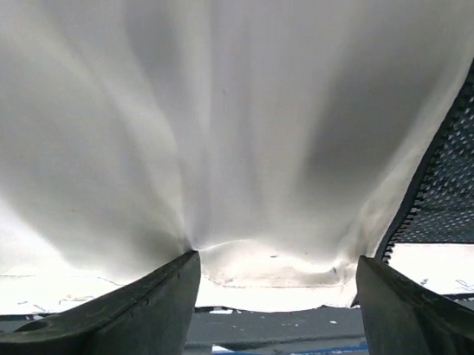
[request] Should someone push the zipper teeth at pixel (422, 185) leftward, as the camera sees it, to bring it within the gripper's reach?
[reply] yes
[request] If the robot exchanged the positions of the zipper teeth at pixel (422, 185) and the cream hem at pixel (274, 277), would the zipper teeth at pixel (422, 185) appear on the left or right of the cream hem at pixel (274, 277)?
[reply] left
